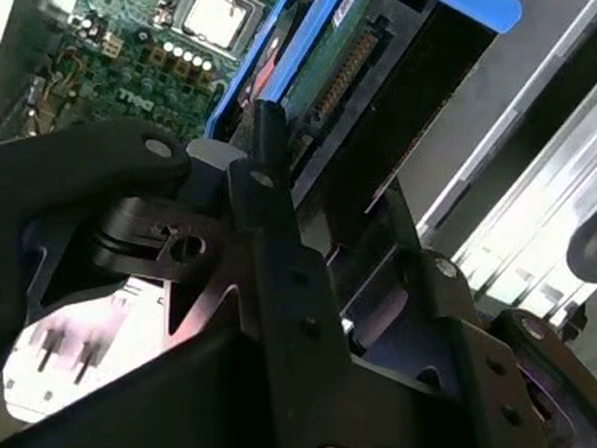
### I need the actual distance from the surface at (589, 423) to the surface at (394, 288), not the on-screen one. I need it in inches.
approximately 1.6 inches

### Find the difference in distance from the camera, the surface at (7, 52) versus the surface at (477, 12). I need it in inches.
approximately 7.4 inches

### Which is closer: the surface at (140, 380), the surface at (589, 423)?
the surface at (140, 380)

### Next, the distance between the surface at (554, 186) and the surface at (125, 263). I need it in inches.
approximately 19.9 inches

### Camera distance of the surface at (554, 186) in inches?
approximately 21.4 inches

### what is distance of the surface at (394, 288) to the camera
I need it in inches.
approximately 5.0 inches

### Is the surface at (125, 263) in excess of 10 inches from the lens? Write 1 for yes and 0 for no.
0

